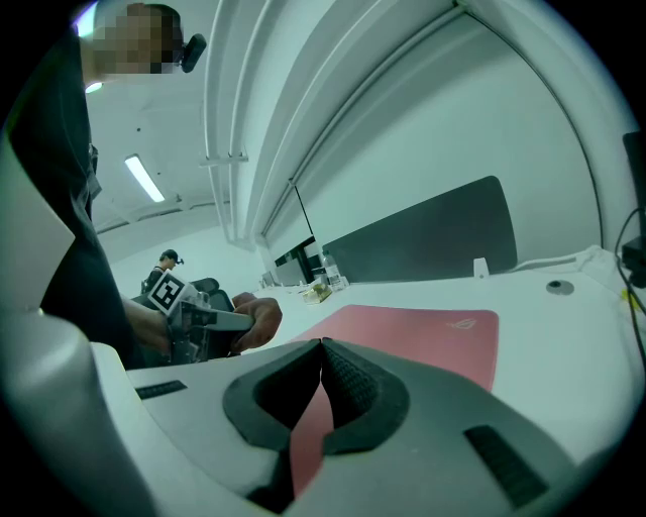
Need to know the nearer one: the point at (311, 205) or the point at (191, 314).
the point at (191, 314)
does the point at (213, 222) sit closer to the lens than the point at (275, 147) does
no
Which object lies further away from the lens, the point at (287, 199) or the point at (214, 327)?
the point at (287, 199)
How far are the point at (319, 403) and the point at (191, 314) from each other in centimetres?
24.6cm
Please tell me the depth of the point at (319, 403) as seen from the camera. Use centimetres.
18.5cm
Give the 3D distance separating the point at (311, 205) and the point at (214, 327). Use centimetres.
129.3cm
